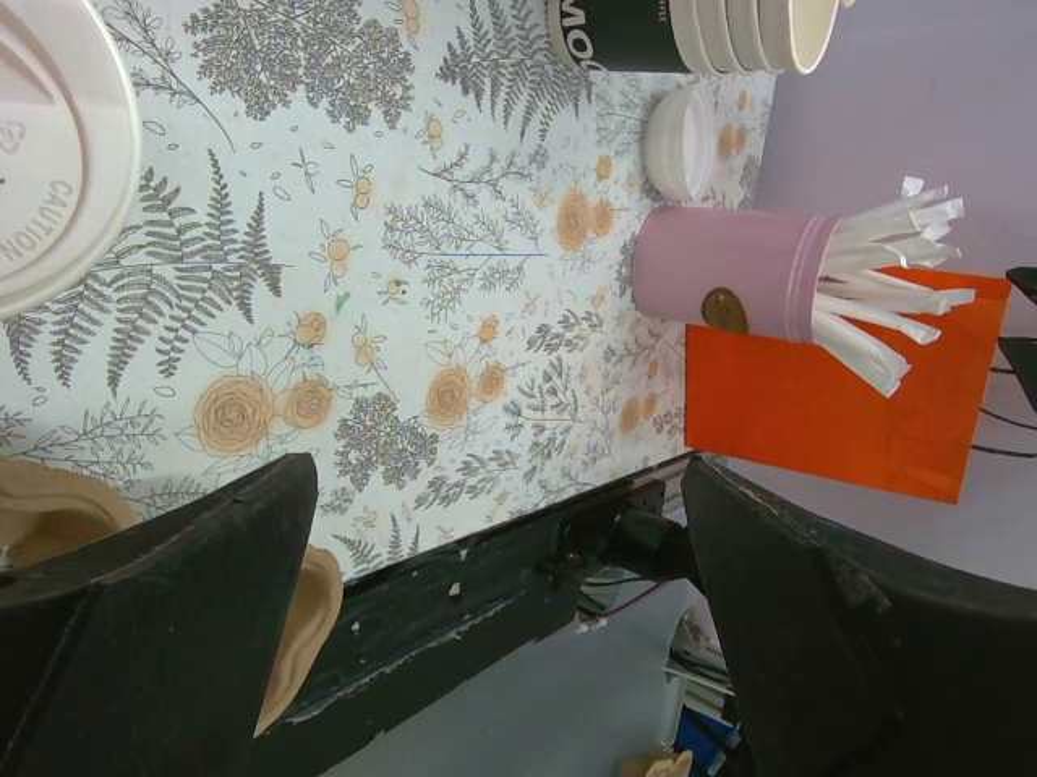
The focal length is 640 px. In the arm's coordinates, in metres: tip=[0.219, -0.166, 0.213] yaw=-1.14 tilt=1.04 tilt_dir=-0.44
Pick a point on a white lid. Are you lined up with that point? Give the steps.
White lid: pixel (70, 128)
Where the gripper would land if lowered straight down: (136, 354)
Gap right in the image ≈ -0.051 m
Gap up in the image ≈ 0.076 m
Image right, in the arm's axes = (cos(yaw), sin(yaw)) = (cos(-1.14), sin(-1.14)) = (0.418, -0.909)
Image up, in the arm's axes = (-sin(yaw), cos(yaw)) = (0.909, 0.418)
Move = gap right × image right + gap up × image up = -0.051 × (0.418, -0.909) + 0.076 × (0.909, 0.418) = (0.048, 0.078) m
New position = tip + move = (0.219, -0.166) + (0.048, 0.078) = (0.267, -0.088) m
Length of the move = √(0.048² + 0.078²) = 0.092 m
Lined up (within 0.02 m)? 0.092 ≥ 0.02, so no
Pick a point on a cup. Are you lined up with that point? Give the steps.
Cup: pixel (733, 271)
Where the gripper would land if lowered straight down: (136, 354)
Gap right in the image ≈ 0.410 m
Gap up in the image ≈ 0.012 m
Image right, in the arm's axes = (cos(yaw), sin(yaw)) = (cos(-1.14), sin(-1.14)) = (0.418, -0.909)
Image up, in the arm's axes = (-sin(yaw), cos(yaw)) = (0.909, 0.418)
Move = gap right × image right + gap up × image up = 0.410 × (0.418, -0.909) + 0.012 × (0.909, 0.418) = (0.182, -0.368) m
New position = tip + move = (0.219, -0.166) + (0.182, -0.368) = (0.401, -0.534) m
Length of the move = √(0.182² + (-0.368)²) = 0.411 m
Lined up (within 0.02 m)? 0.411 ≥ 0.02, so no
